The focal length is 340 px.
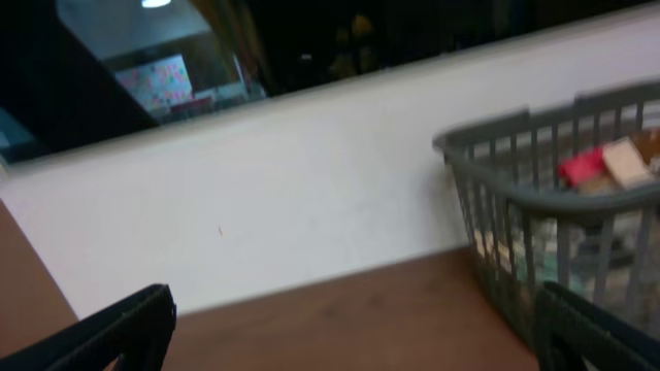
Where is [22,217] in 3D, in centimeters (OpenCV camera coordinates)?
(-58.8, 6.1, 62.8)

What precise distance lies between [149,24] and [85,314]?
61.2cm

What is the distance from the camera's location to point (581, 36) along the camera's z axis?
582 millimetres

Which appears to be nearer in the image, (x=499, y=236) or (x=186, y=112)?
(x=499, y=236)

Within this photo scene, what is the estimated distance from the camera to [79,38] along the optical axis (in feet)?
1.89

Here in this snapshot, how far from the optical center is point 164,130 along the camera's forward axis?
0.63 metres

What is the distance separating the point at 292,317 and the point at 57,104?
58.7cm

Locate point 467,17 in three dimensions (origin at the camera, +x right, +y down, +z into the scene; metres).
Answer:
(0.242, -0.302, 0.595)

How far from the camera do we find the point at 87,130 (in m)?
0.63

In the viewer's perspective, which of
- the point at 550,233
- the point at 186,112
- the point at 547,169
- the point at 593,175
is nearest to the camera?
the point at 550,233

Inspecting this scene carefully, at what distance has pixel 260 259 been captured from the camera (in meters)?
0.69

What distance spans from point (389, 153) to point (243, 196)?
288 millimetres

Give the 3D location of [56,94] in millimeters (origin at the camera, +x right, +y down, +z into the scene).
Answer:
(-502, -166, 603)

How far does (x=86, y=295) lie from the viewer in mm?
694

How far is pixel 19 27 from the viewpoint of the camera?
566 mm

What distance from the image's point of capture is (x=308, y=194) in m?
0.65

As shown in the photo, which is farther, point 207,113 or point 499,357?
point 207,113

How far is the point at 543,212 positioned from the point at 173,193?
0.59 meters

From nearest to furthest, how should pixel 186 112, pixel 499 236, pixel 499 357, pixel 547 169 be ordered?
1. pixel 499 236
2. pixel 499 357
3. pixel 547 169
4. pixel 186 112

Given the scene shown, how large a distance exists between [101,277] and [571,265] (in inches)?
31.63

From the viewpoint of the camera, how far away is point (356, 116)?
0.60 meters

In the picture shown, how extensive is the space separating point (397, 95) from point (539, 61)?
0.851 ft

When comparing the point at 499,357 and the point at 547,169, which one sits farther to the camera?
the point at 547,169
